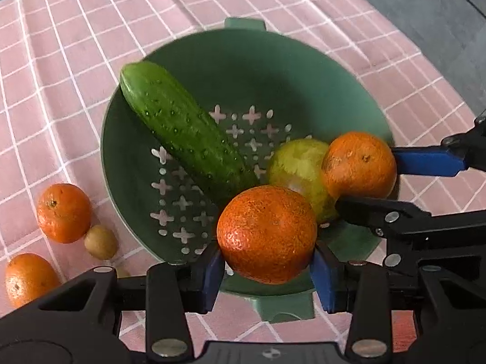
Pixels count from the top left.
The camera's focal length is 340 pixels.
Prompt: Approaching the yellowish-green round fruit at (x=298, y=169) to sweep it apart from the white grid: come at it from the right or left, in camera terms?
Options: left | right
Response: left

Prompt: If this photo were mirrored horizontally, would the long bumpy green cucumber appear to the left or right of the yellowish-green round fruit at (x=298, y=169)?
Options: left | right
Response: right

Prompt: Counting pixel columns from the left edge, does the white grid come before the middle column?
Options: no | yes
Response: yes

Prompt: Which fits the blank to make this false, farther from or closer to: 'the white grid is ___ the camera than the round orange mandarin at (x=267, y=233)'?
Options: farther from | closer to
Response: closer to

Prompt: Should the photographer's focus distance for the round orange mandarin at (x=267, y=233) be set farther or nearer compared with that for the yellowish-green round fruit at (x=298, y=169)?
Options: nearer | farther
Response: nearer

